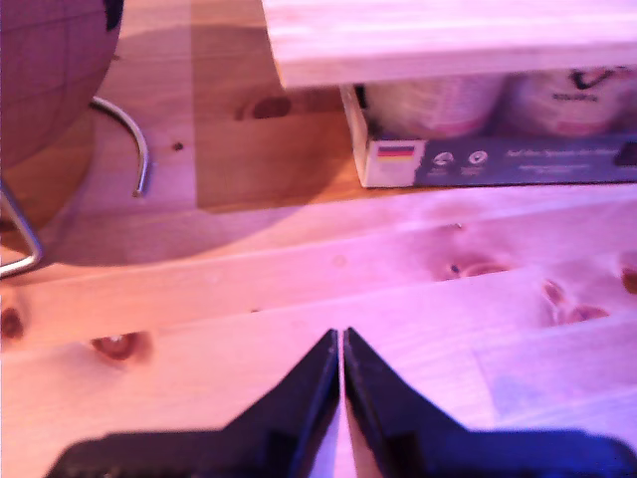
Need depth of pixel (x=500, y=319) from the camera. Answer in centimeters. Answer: It's roughly 31.4 centimeters from the lens.
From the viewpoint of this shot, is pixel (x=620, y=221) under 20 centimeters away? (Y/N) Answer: N.
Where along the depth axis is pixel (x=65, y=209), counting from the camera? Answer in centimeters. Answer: Pixel (x=65, y=209) sits about 35.2 centimeters away.
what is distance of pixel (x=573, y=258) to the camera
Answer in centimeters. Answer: 34.6 centimeters.
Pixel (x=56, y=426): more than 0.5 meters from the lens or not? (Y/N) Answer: N.
